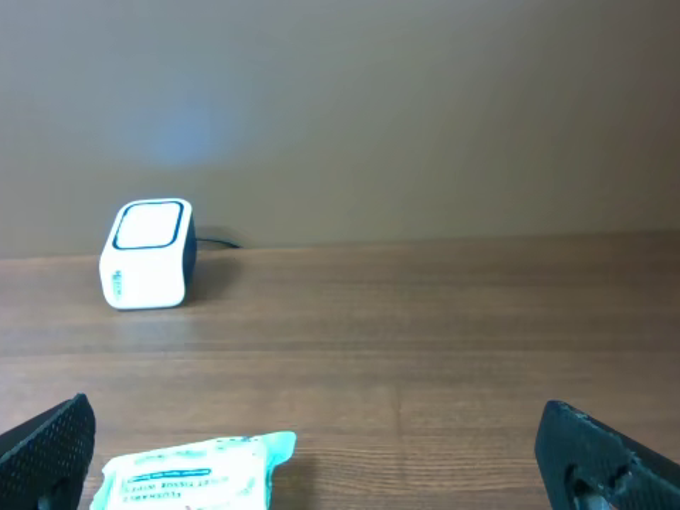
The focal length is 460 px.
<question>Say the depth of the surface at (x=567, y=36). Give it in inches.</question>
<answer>Somewhere near 21.2 inches.</answer>
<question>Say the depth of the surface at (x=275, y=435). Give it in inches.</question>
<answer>Somewhere near 11.5 inches.</answer>
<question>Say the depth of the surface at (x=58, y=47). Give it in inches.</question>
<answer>Somewhere near 20.4 inches.</answer>
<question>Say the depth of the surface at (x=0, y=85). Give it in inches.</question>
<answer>Somewhere near 21.1 inches.</answer>
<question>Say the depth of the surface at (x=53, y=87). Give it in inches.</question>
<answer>Somewhere near 21.2 inches.</answer>
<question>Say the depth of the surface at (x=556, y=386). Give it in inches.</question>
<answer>Somewhere near 14.7 inches.</answer>
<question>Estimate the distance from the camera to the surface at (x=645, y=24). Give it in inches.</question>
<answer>21.1 inches.</answer>
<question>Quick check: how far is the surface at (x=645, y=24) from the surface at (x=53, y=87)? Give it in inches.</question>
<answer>Straight line: 27.6 inches.</answer>
